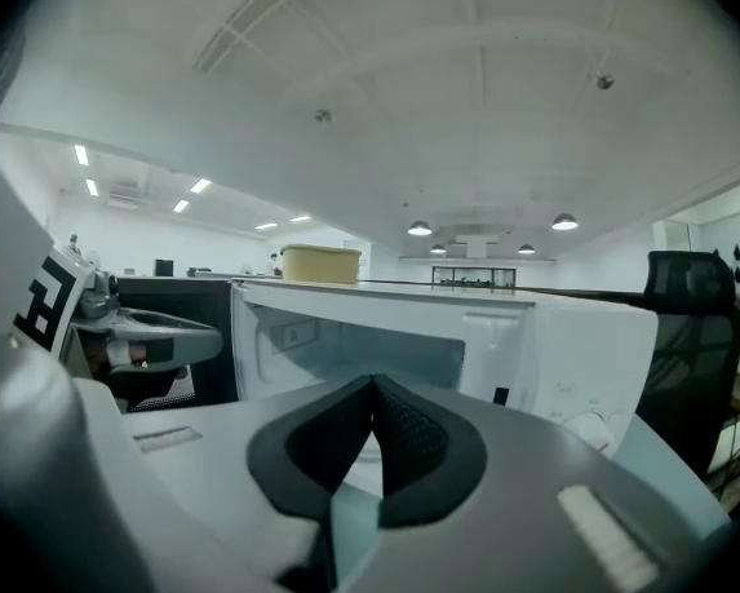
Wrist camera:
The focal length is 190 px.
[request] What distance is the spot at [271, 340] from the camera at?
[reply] 33.9 cm
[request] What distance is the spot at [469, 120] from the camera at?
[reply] 211.8 cm
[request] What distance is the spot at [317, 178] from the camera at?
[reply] 296.6 cm
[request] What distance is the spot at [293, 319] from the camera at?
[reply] 38.6 cm
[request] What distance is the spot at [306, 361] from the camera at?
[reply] 41.6 cm
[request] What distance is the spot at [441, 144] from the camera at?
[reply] 268.4 cm
